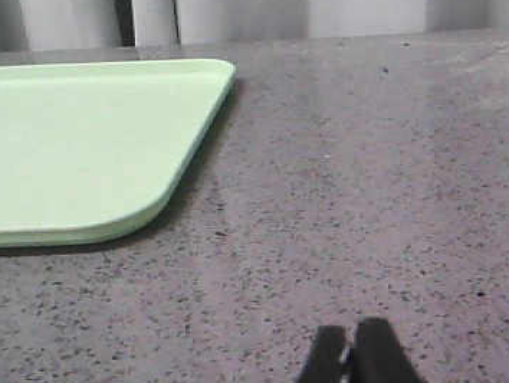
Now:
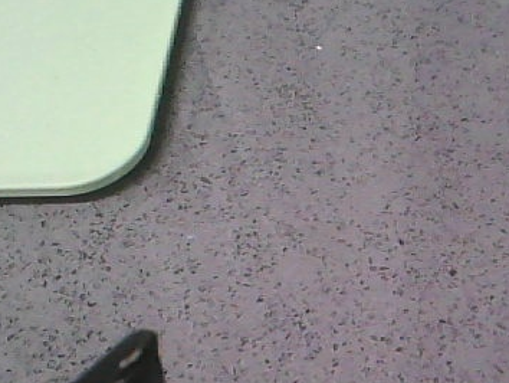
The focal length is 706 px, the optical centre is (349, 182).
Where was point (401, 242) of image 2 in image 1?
[423, 272]
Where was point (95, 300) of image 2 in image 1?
[89, 324]
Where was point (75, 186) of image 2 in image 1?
[86, 227]
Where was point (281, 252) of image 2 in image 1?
[293, 283]
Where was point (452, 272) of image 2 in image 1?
[480, 294]
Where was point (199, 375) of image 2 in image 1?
[193, 382]
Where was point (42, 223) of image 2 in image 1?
[47, 268]
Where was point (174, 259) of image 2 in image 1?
[179, 291]
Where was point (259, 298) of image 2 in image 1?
[267, 319]
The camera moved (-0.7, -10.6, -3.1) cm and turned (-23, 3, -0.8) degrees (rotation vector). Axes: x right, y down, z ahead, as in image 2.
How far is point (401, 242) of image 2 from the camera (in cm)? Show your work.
Same point in image 1: (423, 272)
Lens distortion: small
With the camera's turn undone = (423, 272) rotated by (23, -3, 0.8) degrees = (388, -16)
Shift in y = -16 − 242 = -258 px
Pixels from centre = -16 − 182 = -198 px
Depth = (focal length × move down − pixels from centre × move ahead) / shift = (706 × (-10.6) − (-198) × (-3.1)) / (-258) = (-7483.6 − 613.8) / (-258) = -8097.4 / (-258) = 31.4 cm
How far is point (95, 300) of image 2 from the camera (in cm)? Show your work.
Same point in image 1: (89, 324)
Lens distortion: small
With the camera's turn undone = (89, 324) rotated by (23, -3, 0.8) degrees = (45, 33)
Shift in y = 33 − 300 = -267 px
Pixels from centre = 33 − 182 = -149 px
Depth = (focal length × move down − pixels from centre × move ahead) / shift = (706 × (-10.6) − (-149) × (-3.1)) / (-267) = (-7483.6 − 461.9) / (-267) = -7945.5 / (-267) = 29.8 cm
